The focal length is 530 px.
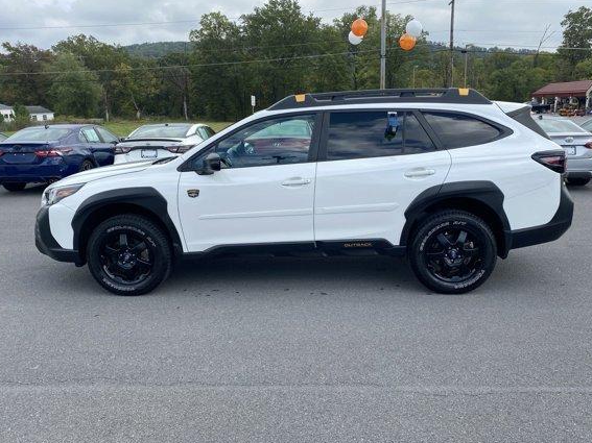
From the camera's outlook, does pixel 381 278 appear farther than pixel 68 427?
Yes

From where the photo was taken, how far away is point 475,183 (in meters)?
4.73

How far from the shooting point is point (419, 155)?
483 cm

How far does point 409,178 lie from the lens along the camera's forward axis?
4752 millimetres

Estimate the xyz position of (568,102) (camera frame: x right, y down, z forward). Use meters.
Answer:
(39.61, -17.30, 77.03)

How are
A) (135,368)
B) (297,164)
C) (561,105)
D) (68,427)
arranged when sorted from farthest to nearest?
(561,105) → (297,164) → (135,368) → (68,427)

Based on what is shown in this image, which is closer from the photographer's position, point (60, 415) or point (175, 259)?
point (60, 415)

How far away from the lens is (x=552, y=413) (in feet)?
9.87

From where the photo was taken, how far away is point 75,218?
494 cm

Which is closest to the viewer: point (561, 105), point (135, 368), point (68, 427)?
point (68, 427)

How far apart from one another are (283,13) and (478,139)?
75017 millimetres

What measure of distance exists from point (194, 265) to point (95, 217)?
1.35m

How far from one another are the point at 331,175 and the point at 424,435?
249 cm

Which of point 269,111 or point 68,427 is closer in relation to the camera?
point 68,427

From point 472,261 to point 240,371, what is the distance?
2464 mm

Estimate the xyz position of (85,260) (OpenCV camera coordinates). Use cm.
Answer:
(-202, 37, 515)

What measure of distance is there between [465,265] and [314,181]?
5.19 ft

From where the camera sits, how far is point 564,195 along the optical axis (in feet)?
16.0

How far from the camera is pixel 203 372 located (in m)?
3.57

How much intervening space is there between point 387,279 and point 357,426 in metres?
2.59

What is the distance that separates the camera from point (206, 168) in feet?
15.7

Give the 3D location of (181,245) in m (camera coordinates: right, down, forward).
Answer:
(-1.06, 0.22, 4.94)

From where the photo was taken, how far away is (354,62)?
245 ft
